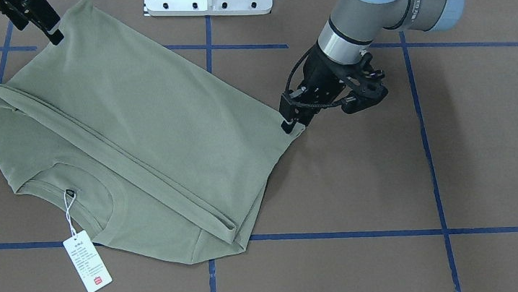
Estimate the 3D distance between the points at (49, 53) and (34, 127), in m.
0.157
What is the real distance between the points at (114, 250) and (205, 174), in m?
0.198
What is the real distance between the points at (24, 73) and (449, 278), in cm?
84.0
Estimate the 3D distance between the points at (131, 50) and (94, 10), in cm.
13.2
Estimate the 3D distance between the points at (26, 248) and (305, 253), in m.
0.458
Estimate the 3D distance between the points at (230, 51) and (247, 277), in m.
0.456
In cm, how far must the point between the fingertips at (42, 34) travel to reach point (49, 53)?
12.2
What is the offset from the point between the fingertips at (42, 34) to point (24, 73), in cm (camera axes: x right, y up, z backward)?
-7.3, -4.6, -9.5
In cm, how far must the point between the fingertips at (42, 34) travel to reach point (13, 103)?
14.4
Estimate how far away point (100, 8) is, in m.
1.026
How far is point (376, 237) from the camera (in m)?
0.849
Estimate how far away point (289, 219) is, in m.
0.853
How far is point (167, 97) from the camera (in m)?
0.934
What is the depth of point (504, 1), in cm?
108.8
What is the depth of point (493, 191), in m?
0.891
